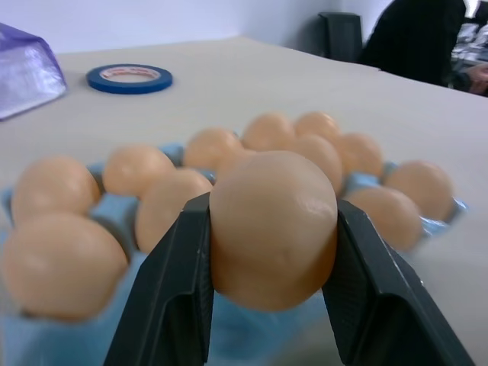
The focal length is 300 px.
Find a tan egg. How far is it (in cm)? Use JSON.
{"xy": [273, 207], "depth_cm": 7.3}
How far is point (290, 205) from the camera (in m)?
0.073
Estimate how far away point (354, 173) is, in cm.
20.6
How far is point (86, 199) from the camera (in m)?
0.158
